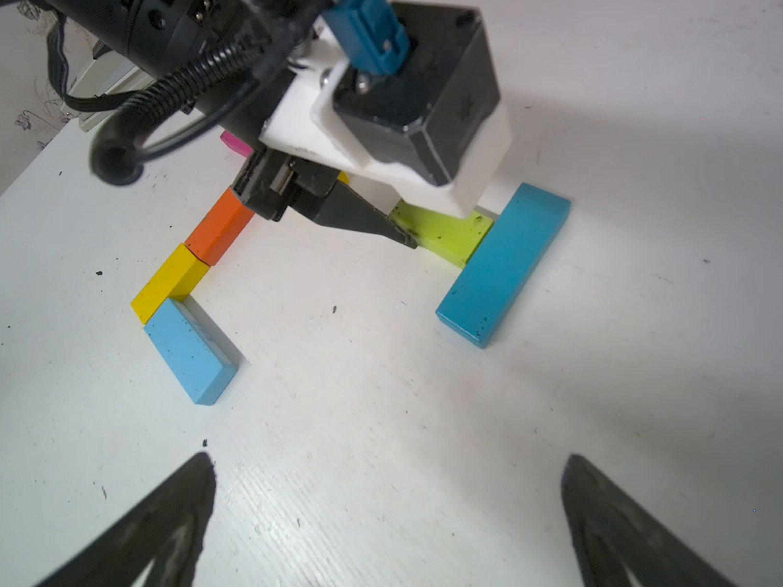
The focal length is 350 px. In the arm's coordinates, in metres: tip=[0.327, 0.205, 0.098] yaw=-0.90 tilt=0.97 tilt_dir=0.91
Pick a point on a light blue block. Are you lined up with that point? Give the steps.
Light blue block: pixel (475, 306)
Spot straight below the gripper: (440, 469)
Gap right in the picture ≈ 0.027 m
Gap up in the picture ≈ 0.072 m
Picture right, in the arm's axes = (cos(yaw), sin(yaw)) = (cos(-0.90), sin(-0.90)) = (0.622, -0.783)
Picture up, in the arm's axes = (-sin(yaw), cos(yaw)) = (0.783, 0.622)
Move = gap right × picture right + gap up × picture up = 0.027 × (0.622, -0.783) + 0.072 × (0.783, 0.622) = (0.073, 0.024) m
Goal = tip + move = (0.327, 0.205) + (0.073, 0.024) = (0.400, 0.229) m
Distance to move = √(0.073² + 0.024²) = 0.077 m
Lined up (within 0.02 m)? 0.077 ≥ 0.02, so no
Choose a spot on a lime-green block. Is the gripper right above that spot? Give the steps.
Lime-green block: pixel (450, 237)
Spot straight below the gripper: (440, 469)
Gap right in the picture ≈ 0.017 m
Gap up in the picture ≈ 0.114 m
Picture right, in the arm's axes = (cos(yaw), sin(yaw)) = (cos(-0.90), sin(-0.90)) = (0.622, -0.783)
Picture up, in the arm's axes = (-sin(yaw), cos(yaw)) = (0.783, 0.622)
Move = gap right × picture right + gap up × picture up = 0.017 × (0.622, -0.783) + 0.114 × (0.783, 0.622) = (0.100, 0.058) m
Goal = tip + move = (0.327, 0.205) + (0.100, 0.058) = (0.427, 0.263) m
Distance to move = √(0.100² + 0.058²) = 0.116 m
Lined up (within 0.02 m)? 0.116 ≥ 0.02, so no
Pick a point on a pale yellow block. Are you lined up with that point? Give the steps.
Pale yellow block: pixel (182, 271)
Spot straight below the gripper: (440, 469)
Gap right in the picture ≈ -0.192 m
Gap up in the picture ≈ 0.124 m
Picture right, in the arm's axes = (cos(yaw), sin(yaw)) = (cos(-0.90), sin(-0.90)) = (0.622, -0.783)
Picture up, in the arm's axes = (-sin(yaw), cos(yaw)) = (0.783, 0.622)
Move = gap right × picture right + gap up × picture up = -0.192 × (0.622, -0.783) + 0.124 × (0.783, 0.622) = (-0.022, 0.227) m
Goal = tip + move = (0.327, 0.205) + (-0.022, 0.227) = (0.305, 0.432) m
Distance to move = √((-0.022)² + 0.227²) = 0.228 m
Lined up (within 0.02 m)? 0.228 ≥ 0.02, so no
